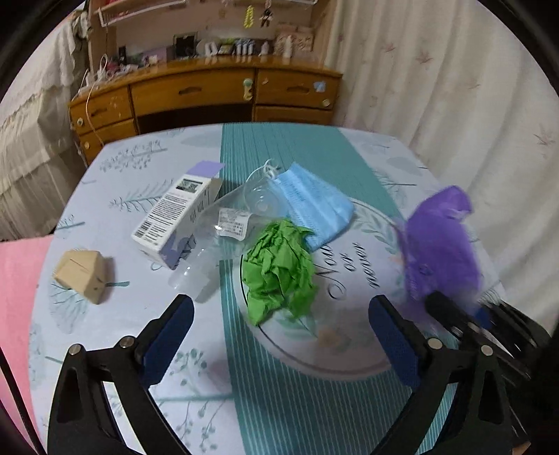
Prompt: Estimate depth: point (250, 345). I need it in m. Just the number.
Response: 0.142

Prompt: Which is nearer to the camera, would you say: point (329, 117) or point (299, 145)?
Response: point (299, 145)

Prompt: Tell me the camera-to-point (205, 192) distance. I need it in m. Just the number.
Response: 0.183

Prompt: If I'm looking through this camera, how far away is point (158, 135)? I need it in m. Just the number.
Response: 0.311

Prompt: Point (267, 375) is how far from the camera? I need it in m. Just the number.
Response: 0.130

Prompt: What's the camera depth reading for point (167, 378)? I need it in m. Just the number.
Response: 0.116

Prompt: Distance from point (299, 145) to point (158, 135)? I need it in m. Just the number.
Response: 0.250

